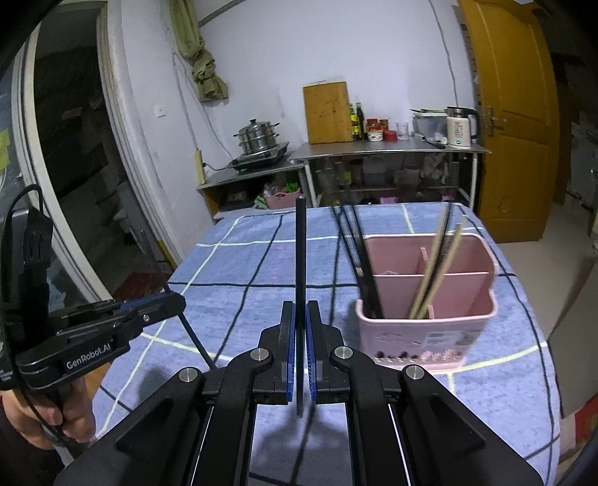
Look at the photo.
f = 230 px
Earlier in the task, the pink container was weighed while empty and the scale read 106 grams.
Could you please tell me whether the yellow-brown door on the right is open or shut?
It is open
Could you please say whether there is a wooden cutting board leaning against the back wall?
Yes, there is
Of the pink holder at (398, 340) and the tabletop at (243, 276), which one is farther from the camera?
tabletop
distance from the pink holder at (398, 340) to the tabletop at (243, 276) (meters)? Digits only.
0.340
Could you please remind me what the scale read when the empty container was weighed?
106 grams
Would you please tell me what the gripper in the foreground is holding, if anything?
The gripper is holding a thin, dark stick that looks like a chopstick.
How much farther from the camera is the point at (234, 344) than the point at (258, 362) (meters)? Digits only.
0.259
Need to know the nearer one: the point at (156, 212) or the point at (380, 202).
point at (156, 212)
